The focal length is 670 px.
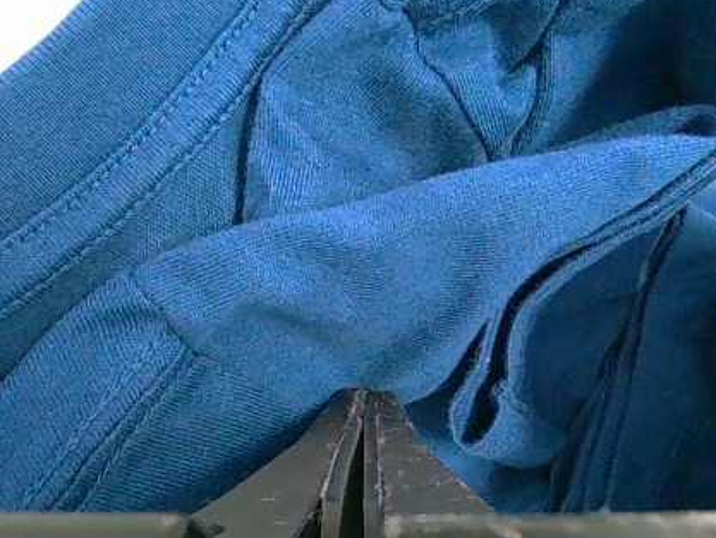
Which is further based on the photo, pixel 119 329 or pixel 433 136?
pixel 433 136

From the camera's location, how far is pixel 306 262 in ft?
0.360

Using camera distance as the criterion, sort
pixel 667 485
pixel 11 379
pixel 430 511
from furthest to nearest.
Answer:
pixel 667 485 → pixel 11 379 → pixel 430 511

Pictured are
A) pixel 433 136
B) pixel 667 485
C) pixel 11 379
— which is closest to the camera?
pixel 11 379

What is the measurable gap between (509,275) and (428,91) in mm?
37

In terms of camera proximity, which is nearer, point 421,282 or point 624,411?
point 421,282

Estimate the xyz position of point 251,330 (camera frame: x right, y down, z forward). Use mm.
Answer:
(-17, 10, 110)

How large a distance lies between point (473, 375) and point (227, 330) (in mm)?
58

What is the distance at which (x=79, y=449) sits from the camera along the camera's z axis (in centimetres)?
10.0

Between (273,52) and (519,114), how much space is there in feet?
0.165

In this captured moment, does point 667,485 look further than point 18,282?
Yes

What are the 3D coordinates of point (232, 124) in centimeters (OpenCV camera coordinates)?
(-2.1, -2.4, 11.5)

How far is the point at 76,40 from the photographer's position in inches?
3.97

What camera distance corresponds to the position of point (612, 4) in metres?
0.135

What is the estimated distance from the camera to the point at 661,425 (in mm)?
157

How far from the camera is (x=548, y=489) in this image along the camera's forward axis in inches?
6.85

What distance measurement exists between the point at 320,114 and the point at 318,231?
0.025m

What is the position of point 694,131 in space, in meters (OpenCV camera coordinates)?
(0.070, -0.028, 0.138)

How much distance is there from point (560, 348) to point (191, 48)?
106 millimetres

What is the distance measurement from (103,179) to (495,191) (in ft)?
0.210

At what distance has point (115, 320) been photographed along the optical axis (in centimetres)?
10.4

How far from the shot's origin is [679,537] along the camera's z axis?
0.031m

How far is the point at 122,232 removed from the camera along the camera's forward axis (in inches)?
4.25
